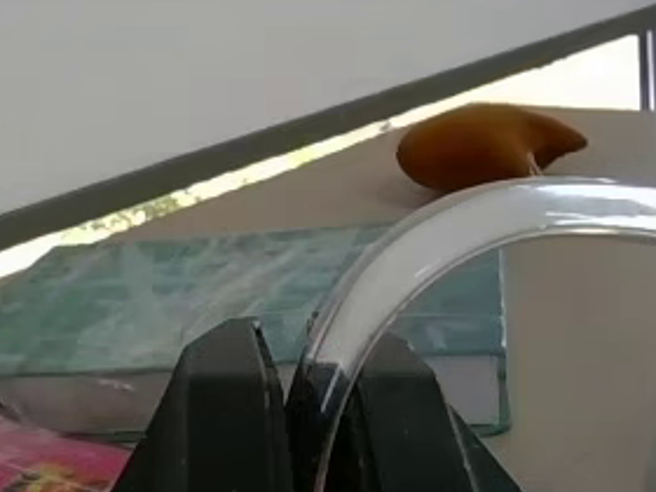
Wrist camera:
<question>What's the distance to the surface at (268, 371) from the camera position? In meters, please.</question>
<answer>0.079 meters</answer>
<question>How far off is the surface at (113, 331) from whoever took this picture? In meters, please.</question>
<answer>0.394 meters</answer>
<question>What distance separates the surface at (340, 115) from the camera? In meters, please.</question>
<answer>0.909 meters</answer>
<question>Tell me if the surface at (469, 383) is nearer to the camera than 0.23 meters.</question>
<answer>nope</answer>
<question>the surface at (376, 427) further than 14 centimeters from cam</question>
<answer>nope</answer>
